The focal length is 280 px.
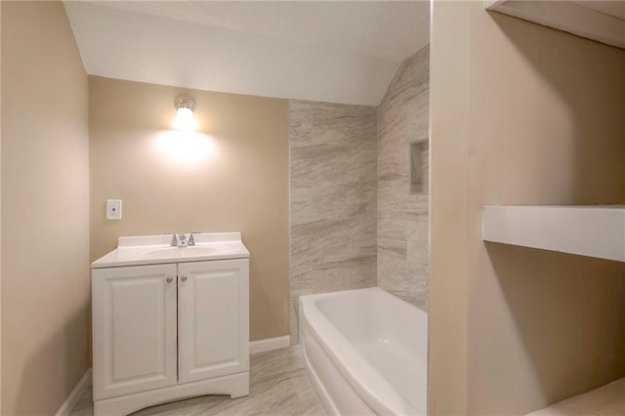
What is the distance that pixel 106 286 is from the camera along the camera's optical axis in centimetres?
153

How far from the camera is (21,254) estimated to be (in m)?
1.17

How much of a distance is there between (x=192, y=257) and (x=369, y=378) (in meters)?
1.17

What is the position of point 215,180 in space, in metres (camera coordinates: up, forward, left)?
(0.22, 2.19, 0.77)

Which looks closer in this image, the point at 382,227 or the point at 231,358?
the point at 231,358

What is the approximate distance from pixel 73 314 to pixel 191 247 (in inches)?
30.0

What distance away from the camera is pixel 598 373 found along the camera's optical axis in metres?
0.59

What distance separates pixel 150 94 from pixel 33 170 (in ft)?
3.35

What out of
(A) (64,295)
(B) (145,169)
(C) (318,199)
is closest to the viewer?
(A) (64,295)

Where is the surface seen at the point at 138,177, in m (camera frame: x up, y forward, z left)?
(0.22, 2.01, 1.27)

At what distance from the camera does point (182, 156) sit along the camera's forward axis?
210 cm

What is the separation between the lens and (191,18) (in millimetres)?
1704

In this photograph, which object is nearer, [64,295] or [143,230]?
[64,295]

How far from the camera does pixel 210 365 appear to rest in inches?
67.9

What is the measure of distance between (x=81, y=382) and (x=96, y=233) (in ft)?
3.11

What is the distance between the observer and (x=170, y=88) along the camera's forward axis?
2.07 m

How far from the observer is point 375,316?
7.63 feet

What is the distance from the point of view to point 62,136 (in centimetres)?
152

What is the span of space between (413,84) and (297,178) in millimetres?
1148

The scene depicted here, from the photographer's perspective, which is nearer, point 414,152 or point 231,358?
point 231,358

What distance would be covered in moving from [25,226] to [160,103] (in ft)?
3.99

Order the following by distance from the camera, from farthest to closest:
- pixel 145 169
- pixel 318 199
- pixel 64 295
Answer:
pixel 318 199
pixel 145 169
pixel 64 295

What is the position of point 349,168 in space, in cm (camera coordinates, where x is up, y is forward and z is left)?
(36, 250, -33)
